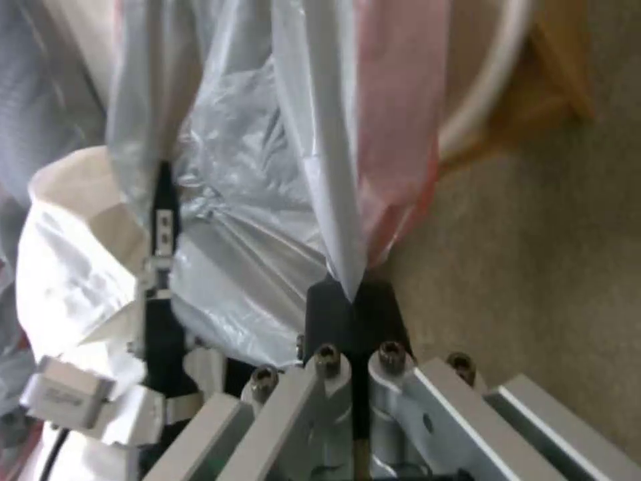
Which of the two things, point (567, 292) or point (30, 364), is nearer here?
point (567, 292)

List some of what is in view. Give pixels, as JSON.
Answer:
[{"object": "trash can", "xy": [487, 87]}]

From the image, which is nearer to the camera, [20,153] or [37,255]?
[37,255]

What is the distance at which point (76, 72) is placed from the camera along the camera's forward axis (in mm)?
596

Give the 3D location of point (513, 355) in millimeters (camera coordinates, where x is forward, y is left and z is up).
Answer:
(514, -306, -135)

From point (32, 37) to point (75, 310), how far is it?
0.379m

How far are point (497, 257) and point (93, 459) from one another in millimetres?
633

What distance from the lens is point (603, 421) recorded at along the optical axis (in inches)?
16.42

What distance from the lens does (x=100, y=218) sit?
13.90 inches

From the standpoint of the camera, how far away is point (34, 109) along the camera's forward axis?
0.537m

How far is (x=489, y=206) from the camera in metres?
0.590

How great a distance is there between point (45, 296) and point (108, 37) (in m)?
0.408

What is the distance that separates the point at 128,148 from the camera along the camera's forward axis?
0.708 ft

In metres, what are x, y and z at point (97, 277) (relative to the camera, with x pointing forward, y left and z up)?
(0.390, 0.270, -0.032)

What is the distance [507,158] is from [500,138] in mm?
37

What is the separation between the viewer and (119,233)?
37.0 cm

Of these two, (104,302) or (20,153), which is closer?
(104,302)

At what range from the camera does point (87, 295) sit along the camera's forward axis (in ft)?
1.301
